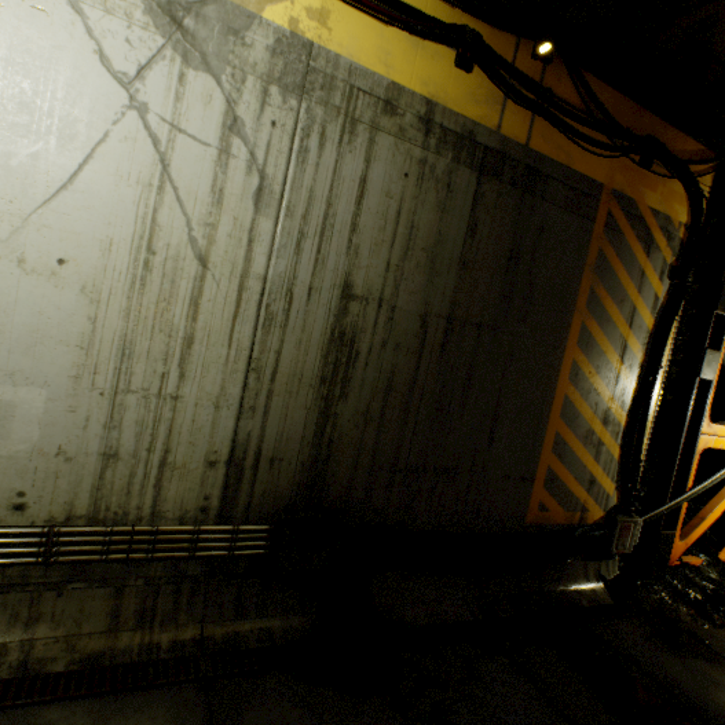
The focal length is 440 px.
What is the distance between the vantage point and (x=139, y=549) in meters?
3.80

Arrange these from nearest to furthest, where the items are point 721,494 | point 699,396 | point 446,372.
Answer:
point 446,372 → point 699,396 → point 721,494

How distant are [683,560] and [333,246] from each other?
8.07 metres

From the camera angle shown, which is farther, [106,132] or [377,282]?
[377,282]

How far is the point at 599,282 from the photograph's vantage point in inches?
227

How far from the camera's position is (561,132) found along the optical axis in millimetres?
5057

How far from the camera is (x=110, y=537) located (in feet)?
12.1

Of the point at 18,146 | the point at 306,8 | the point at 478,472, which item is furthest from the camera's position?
the point at 478,472

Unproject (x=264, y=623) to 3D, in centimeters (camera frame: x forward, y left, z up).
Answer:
(426, 93, -248)

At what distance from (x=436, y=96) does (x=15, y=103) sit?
3571 millimetres

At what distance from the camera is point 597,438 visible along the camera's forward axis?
6232 mm

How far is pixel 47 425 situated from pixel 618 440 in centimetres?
684

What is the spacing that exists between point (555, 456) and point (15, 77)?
21.7 feet

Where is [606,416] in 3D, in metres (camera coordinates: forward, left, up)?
(6.23, -3.36, -0.73)

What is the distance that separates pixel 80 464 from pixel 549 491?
17.8 ft

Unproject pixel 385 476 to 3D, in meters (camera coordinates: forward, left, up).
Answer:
(4.82, -0.25, -1.23)

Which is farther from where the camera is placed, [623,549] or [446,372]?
[623,549]

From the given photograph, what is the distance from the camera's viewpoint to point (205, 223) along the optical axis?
11.9 feet

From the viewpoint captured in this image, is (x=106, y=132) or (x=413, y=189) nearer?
(x=106, y=132)

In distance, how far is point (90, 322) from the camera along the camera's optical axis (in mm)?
3382

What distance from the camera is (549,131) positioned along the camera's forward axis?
501cm

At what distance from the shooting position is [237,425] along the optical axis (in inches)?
158

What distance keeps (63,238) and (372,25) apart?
327 cm
